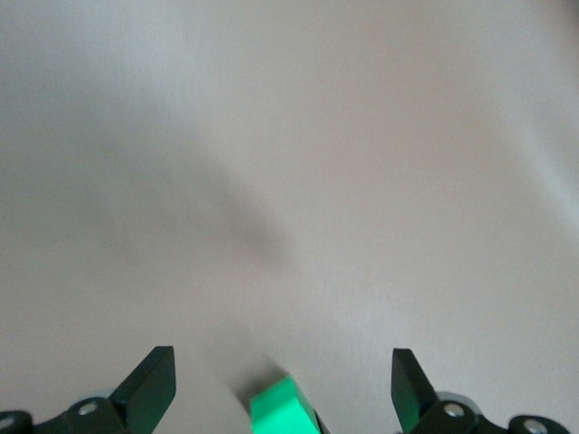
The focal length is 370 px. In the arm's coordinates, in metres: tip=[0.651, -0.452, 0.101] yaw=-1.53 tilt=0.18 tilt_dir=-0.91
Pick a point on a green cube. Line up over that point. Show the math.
Green cube: at (284, 419)
Where the gripper would land: (273, 320)
Gap right in the image ≈ 0.006 m
Gap up in the image ≈ -0.061 m
Image right, in the arm's axes = (cos(yaw), sin(yaw)) = (cos(-1.53), sin(-1.53)) = (0.041, -0.999)
Image up, in the arm's axes = (-sin(yaw), cos(yaw)) = (0.999, 0.041)
Move = gap right · image right + gap up · image up = 0.006 · (0.041, -0.999) + (-0.061) · (0.999, 0.041) = (-0.061, -0.008) m
Target = tip + move = (0.651, -0.452) + (-0.061, -0.008) = (0.590, -0.460) m
Distance to move = √((-0.061)² + (-0.008)²) = 0.062 m
Lined up to begin with (within 0.02 m)? 0.062 ≥ 0.02, so no
